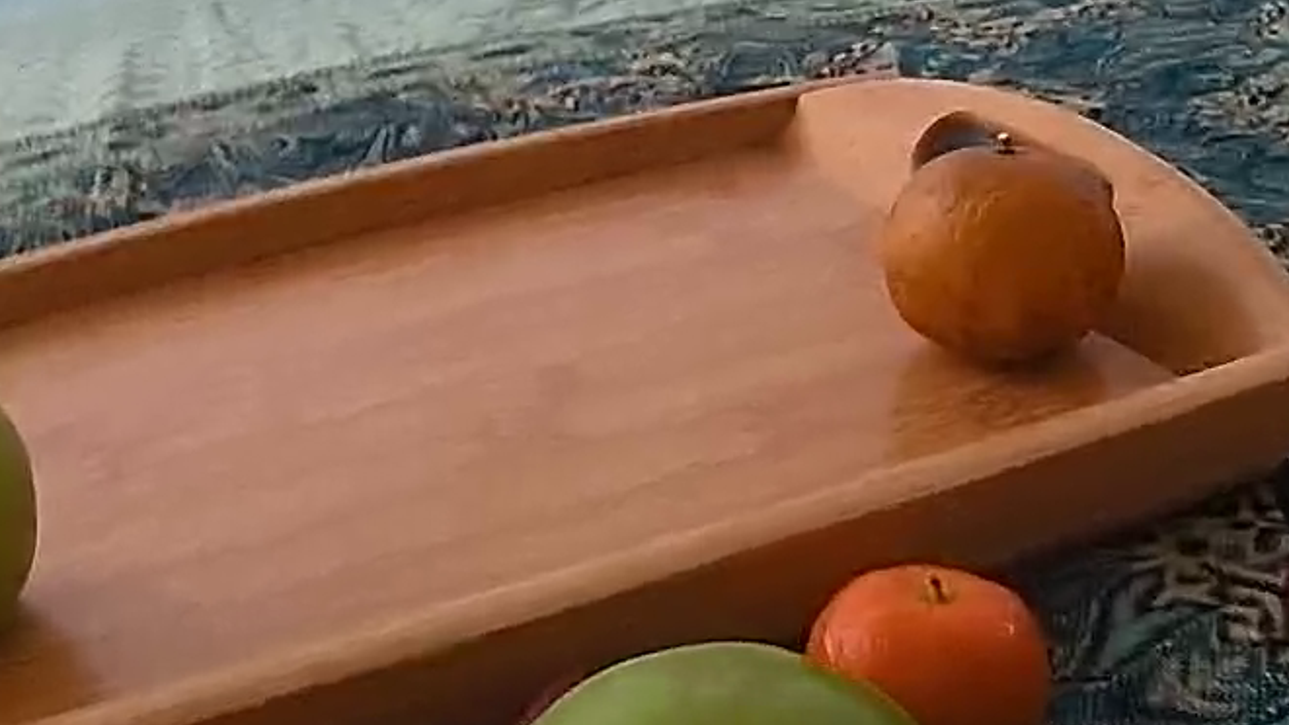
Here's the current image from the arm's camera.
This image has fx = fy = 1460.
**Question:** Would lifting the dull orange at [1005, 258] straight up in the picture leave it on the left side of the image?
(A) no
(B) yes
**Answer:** A

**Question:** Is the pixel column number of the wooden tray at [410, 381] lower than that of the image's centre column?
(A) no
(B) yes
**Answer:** B

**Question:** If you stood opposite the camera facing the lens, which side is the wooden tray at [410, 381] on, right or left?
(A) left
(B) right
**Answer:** B

